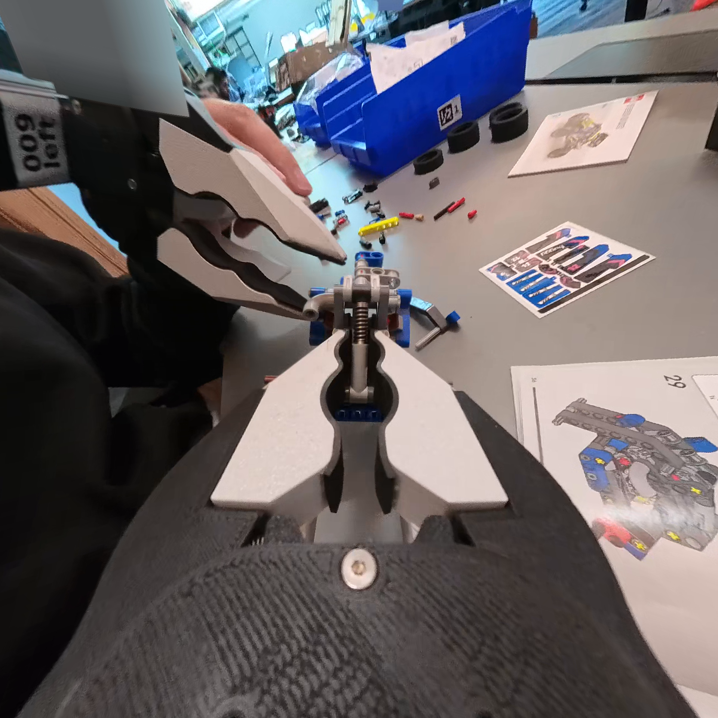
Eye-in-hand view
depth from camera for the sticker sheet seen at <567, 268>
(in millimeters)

230 mm.

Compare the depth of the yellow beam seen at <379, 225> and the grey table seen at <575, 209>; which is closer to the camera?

The grey table.

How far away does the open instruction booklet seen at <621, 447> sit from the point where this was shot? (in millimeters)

139 mm.

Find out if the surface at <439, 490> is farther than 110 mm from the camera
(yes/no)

No.

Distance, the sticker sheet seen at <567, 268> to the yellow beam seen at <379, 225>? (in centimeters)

22.8 cm.

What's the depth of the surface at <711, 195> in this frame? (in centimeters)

21.7 cm.

